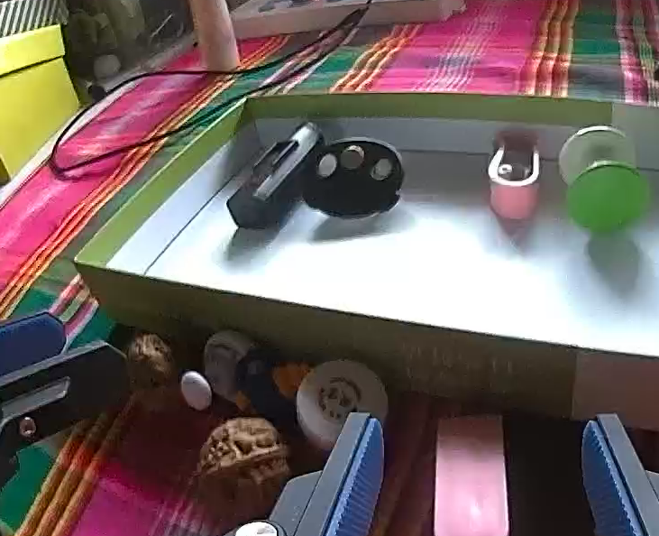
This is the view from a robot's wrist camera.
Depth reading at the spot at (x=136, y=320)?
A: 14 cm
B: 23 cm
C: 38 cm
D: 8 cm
B: 23 cm
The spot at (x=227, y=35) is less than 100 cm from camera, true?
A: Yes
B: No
A: Yes
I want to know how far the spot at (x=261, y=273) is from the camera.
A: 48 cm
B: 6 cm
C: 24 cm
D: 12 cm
C: 24 cm
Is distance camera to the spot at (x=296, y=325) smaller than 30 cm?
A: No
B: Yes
B: Yes
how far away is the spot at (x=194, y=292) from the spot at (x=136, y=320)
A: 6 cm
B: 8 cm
A: 6 cm
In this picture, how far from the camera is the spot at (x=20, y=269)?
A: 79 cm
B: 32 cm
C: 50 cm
B: 32 cm
